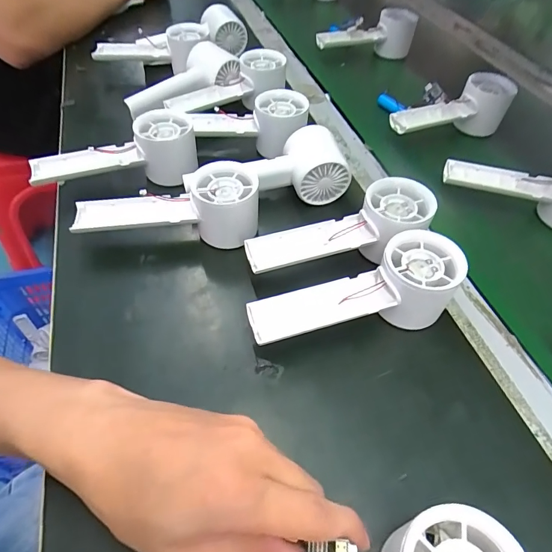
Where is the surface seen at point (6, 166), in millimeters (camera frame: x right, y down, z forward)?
(-611, -249, 900)

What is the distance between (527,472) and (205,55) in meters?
0.53

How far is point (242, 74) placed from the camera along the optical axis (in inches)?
19.04

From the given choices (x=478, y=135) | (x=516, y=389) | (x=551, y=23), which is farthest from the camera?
(x=551, y=23)

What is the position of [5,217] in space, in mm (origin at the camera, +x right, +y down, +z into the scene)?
(-689, -149, 1010)

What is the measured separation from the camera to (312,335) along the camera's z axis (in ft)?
1.01

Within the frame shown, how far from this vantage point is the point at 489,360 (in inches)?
11.76

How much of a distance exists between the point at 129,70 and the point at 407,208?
46.6 cm

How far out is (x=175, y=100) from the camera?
45.8cm

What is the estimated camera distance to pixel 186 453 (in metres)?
0.17

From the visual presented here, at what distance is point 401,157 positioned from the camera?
20.33 inches

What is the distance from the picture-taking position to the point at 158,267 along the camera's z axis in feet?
1.13

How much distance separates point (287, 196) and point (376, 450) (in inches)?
9.78

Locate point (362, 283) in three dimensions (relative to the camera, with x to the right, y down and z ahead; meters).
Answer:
(0.066, 0.006, 0.301)

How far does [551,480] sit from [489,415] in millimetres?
48

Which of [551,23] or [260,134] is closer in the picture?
[260,134]

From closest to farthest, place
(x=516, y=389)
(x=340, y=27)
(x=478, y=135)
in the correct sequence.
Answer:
1. (x=516, y=389)
2. (x=478, y=135)
3. (x=340, y=27)

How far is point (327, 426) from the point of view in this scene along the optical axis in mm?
264

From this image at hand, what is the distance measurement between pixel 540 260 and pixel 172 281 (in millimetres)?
369

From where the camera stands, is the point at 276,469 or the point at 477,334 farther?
the point at 477,334

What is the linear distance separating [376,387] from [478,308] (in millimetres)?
118

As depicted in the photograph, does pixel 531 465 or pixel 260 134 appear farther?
pixel 260 134

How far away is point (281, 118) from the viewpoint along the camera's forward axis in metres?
0.42
